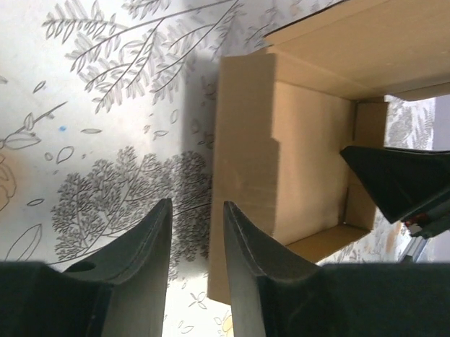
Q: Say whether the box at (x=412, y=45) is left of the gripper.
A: no
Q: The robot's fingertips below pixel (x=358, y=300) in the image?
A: no
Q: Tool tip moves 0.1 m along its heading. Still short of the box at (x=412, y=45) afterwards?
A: no
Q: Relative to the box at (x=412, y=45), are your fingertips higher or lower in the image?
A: lower
